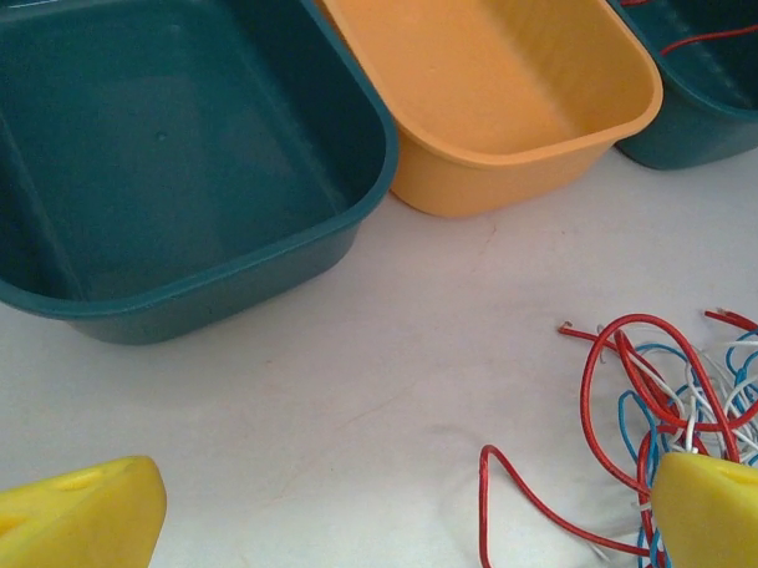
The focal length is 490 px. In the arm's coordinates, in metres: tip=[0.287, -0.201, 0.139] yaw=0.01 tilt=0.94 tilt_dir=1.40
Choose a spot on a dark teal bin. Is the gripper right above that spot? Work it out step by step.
Dark teal bin: at (201, 148)
Spot straight below the gripper: (337, 517)
Offset right in the picture ≈ -0.082 m
Offset up in the picture ≈ 0.177 m
Picture right, in the arm's axes = (cos(yaw), sin(yaw)) = (cos(0.01), sin(0.01)) = (1.000, 0.010)
Picture up, in the arm's axes = (-sin(yaw), cos(yaw)) = (-0.010, 1.000)
Move = offset right * picture right + offset up * picture up = -0.082 * (1.000, 0.010) + 0.177 * (-0.010, 1.000) = (-0.084, 0.176) m
New position = tip + move = (0.287, -0.201) + (-0.084, 0.176) = (0.203, -0.025) m
Length of the move = sqrt((-0.084)^2 + 0.176^2) = 0.195 m
Lined up (within 0.02 m)? 0.195 >= 0.02, so no
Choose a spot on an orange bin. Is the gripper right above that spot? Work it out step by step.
Orange bin: at (507, 94)
Spot straight below the gripper: (337, 517)
Offset right in the picture ≈ 0.099 m
Offset up in the picture ≈ 0.256 m
Picture right, in the arm's axes = (cos(yaw), sin(yaw)) = (cos(0.01), sin(0.01)) = (1.000, 0.010)
Picture up, in the arm's axes = (-sin(yaw), cos(yaw)) = (-0.010, 1.000)
Move = offset right * picture right + offset up * picture up = 0.099 * (1.000, 0.010) + 0.256 * (-0.010, 1.000) = (0.096, 0.257) m
New position = tip + move = (0.287, -0.201) + (0.096, 0.257) = (0.383, 0.056) m
Length of the move = sqrt(0.096^2 + 0.257^2) = 0.274 m
Lined up (within 0.02 m)? 0.274 >= 0.02, so no
